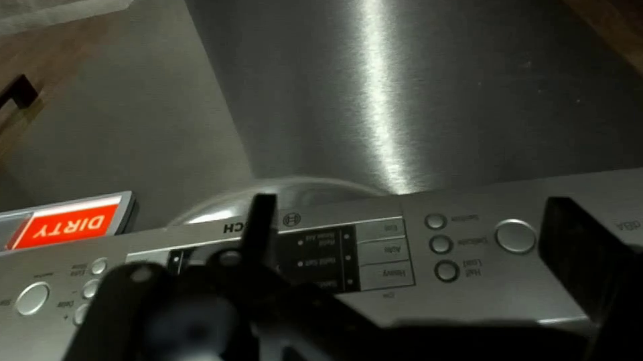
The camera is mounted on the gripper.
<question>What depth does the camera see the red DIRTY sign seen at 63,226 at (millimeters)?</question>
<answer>Roughly 373 mm.</answer>
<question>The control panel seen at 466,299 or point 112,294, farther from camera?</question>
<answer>The farther one is the control panel seen at 466,299.</answer>
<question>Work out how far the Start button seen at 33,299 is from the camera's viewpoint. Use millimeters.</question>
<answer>Maybe 314 mm.</answer>
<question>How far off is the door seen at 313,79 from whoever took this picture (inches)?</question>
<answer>Approximately 19.1 in.</answer>
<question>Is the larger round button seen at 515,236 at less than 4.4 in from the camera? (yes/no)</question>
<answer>no</answer>
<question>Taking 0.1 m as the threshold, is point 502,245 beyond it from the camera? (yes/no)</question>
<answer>yes</answer>
